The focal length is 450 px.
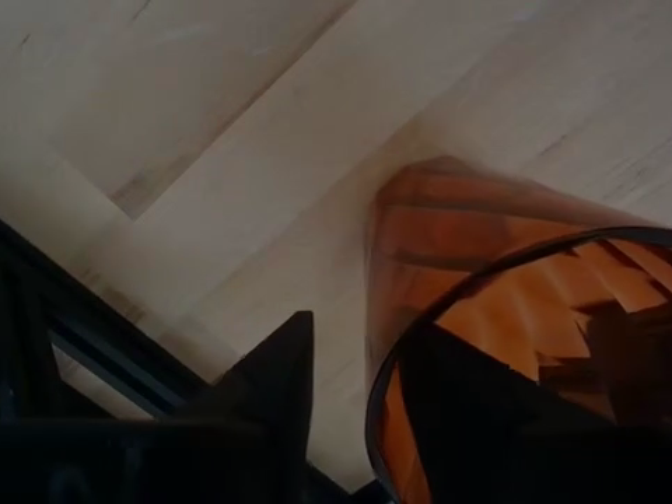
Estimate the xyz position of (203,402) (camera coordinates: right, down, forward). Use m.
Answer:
(-0.018, 0.021, 0.061)

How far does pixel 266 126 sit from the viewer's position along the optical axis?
190 millimetres

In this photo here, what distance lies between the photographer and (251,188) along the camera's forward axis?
7.90 inches

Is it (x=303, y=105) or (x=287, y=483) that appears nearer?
(x=287, y=483)

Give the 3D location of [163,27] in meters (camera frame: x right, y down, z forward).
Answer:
(-0.066, -0.085, 0.169)

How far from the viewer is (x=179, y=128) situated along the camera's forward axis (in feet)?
0.61

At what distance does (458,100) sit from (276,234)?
3.92 inches

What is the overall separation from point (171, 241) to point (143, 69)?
7.4cm

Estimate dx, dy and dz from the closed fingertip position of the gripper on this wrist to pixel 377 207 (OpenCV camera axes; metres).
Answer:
(0.013, -0.040, 0.096)

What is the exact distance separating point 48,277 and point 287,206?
0.373ft

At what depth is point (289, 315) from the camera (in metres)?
0.23

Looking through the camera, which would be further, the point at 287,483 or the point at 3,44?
the point at 3,44

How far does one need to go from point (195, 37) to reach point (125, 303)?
127 mm

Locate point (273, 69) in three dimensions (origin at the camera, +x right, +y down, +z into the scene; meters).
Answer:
(-0.025, -0.073, 0.181)

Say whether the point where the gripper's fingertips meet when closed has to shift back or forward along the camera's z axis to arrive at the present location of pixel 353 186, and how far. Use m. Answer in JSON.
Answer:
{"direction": "forward", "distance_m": 0.097}

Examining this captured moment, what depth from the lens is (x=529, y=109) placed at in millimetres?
202

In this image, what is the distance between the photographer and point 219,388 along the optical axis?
0.215 ft

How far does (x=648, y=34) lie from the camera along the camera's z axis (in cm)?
19.5

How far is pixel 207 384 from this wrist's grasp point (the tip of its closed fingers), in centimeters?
16.1

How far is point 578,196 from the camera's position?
22.4 cm

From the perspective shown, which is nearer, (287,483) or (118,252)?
(287,483)

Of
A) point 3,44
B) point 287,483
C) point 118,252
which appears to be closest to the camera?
point 287,483

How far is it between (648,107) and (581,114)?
3.1 cm

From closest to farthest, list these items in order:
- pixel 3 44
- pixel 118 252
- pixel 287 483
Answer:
pixel 287 483
pixel 3 44
pixel 118 252

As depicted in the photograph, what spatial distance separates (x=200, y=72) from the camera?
0.582 ft

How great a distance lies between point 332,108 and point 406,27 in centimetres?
4.2

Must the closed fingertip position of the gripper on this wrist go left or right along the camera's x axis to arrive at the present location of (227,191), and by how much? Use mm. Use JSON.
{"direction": "left", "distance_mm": 53}
